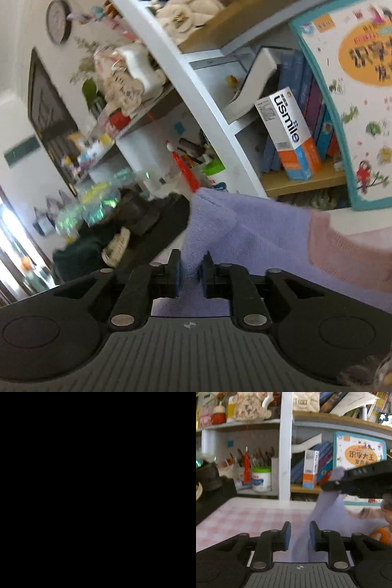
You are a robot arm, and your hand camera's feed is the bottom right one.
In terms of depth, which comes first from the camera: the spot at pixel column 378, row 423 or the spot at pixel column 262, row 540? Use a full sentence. For the spot at pixel column 378, row 423 versus the spot at pixel column 262, row 540, closer to the camera is the spot at pixel column 262, row 540.
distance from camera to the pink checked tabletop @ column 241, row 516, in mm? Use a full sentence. Looking through the camera, the pink checked tabletop @ column 241, row 516 is about 376 millimetres away.
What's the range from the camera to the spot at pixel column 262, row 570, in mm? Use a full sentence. From the lens, the spot at pixel column 262, row 570 is about 56 millimetres away.
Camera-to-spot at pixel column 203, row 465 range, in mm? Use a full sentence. The distance from the camera to the spot at pixel column 203, row 465 is 406 millimetres.
